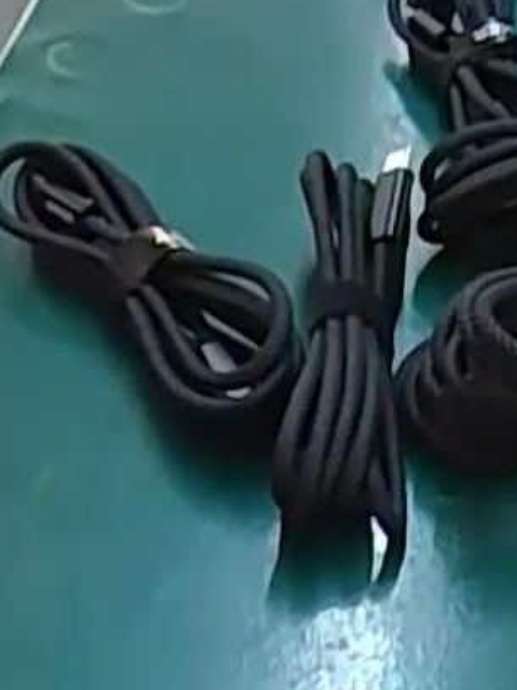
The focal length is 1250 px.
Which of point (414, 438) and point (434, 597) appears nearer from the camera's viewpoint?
point (434, 597)

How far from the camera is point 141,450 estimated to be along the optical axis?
0.929ft

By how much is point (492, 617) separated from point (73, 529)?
0.092 meters

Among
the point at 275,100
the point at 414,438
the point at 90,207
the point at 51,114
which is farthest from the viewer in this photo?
the point at 275,100

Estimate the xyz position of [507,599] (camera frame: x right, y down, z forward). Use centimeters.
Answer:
(5.2, 5.3, 25.4)

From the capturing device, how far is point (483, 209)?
0.330 m

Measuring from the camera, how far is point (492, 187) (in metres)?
0.323

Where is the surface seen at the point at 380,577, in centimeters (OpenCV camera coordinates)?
(2.6, 4.9, 26.0)

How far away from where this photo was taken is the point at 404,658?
243mm

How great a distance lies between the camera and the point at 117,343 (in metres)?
0.314

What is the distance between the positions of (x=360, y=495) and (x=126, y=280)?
0.088 meters

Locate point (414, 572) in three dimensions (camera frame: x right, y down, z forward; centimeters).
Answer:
(3.3, 4.8, 26.0)

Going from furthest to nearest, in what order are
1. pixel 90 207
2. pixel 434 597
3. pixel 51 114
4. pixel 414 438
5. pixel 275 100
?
pixel 275 100, pixel 51 114, pixel 90 207, pixel 414 438, pixel 434 597

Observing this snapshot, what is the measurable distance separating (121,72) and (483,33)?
114 millimetres

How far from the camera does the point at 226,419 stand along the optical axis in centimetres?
27.3

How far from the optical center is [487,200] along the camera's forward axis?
1.074 feet

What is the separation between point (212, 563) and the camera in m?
0.263

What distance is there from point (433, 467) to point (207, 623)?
64mm

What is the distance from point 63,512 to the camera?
27.5 centimetres

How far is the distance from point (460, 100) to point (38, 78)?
132 mm

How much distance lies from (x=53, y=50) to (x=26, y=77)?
1.8 cm

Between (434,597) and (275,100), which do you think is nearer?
(434,597)

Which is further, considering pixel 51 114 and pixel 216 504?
pixel 51 114
